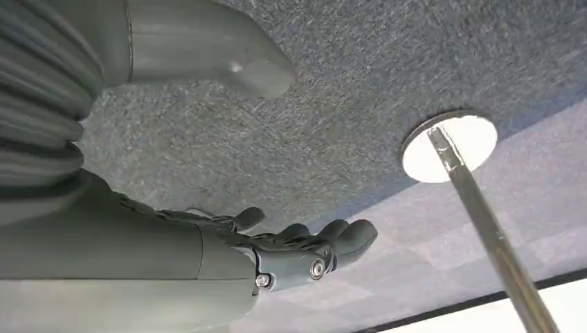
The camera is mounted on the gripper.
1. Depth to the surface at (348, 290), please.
The depth is 1.78 m.
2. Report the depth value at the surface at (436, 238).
1.40 m, roughly.
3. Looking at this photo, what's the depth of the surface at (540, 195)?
Maybe 1.21 m.
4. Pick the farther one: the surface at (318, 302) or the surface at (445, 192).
I'd go with the surface at (318, 302).
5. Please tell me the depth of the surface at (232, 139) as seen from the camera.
0.91 m.
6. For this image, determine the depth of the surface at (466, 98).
The depth is 0.85 m.
